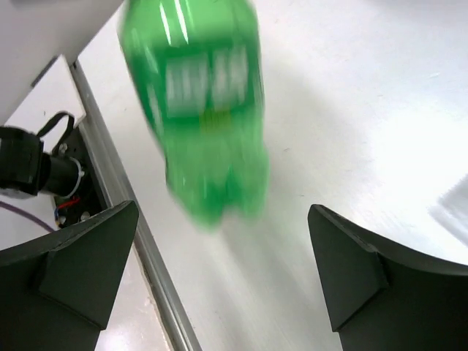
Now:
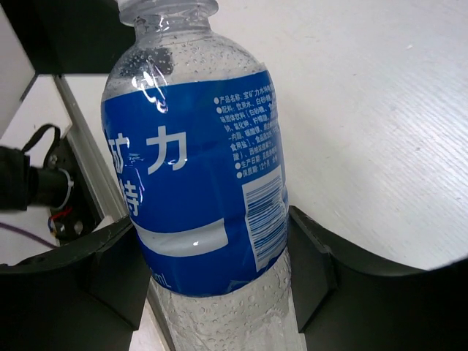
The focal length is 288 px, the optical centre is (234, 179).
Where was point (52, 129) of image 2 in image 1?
[66, 117]
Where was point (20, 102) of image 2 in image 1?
[31, 87]
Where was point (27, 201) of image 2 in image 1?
[38, 186]
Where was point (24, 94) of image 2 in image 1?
[36, 80]
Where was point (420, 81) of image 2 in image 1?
[443, 108]
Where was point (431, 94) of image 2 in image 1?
[453, 121]
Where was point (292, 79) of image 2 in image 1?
[318, 93]
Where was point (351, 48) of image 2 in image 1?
[378, 70]
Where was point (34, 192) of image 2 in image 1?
[44, 178]
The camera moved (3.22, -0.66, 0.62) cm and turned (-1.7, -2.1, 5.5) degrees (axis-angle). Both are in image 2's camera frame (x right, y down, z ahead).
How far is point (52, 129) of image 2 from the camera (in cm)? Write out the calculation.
Same point in image 1: (66, 117)
Lens distortion: small
With the camera's turn undone = (66, 117) rotated by (1.7, 2.1, -5.5) degrees = (73, 125)
Parallax in x = 73 - 52 = 21 px
Pixels from centre = 73 - 234 = -161 px
Depth = (focal length * move right - pixels from centre * move ahead) / parallax = (288 * 3.22 - (-161) * 0.62) / 21 = (927.36 - (-99.82)) / 21 = 1027.18 / 21 = 48.9 cm
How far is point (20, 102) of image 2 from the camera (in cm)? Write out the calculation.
Same point in image 1: (31, 87)
Lens distortion: small
With the camera's turn undone = (31, 87) rotated by (1.7, 2.1, -5.5) degrees = (37, 99)
Parallax in x = 37 - 20 = 17 px
Pixels from centre = 37 - 234 = -197 px
Depth = (focal length * move right - pixels from centre * move ahead) / parallax = (288 * 3.22 - (-197) * 0.62) / 17 = (927.36 - (-122.14)) / 17 = 1049.5 / 17 = 61.7 cm
